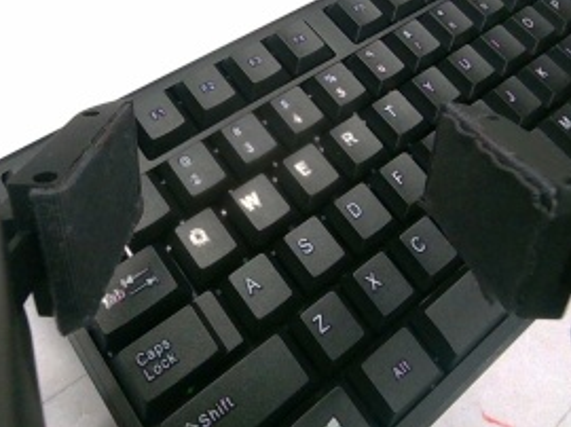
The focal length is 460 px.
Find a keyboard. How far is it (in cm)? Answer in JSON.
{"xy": [295, 316], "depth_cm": 12.2}
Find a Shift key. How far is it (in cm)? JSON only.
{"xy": [242, 402], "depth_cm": 11.0}
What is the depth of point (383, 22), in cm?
16.9
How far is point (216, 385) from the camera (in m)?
0.111
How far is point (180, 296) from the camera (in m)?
0.121
